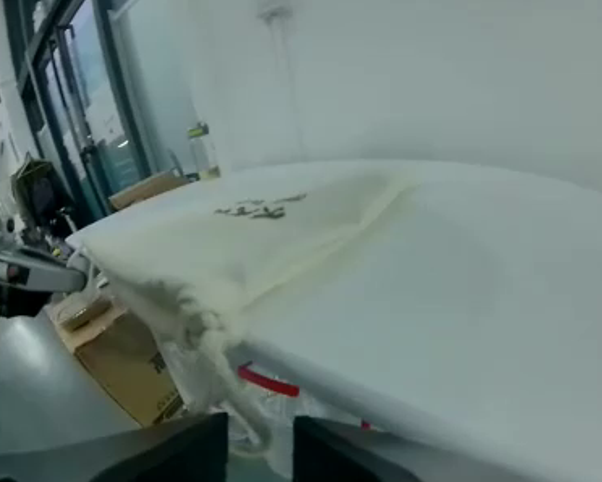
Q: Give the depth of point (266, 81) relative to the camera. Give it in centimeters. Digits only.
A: 71.5
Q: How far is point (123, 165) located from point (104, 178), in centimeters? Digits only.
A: 45.0
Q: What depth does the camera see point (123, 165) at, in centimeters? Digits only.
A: 167.0
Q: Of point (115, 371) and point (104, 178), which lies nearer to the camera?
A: point (115, 371)
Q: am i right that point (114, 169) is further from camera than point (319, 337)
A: yes
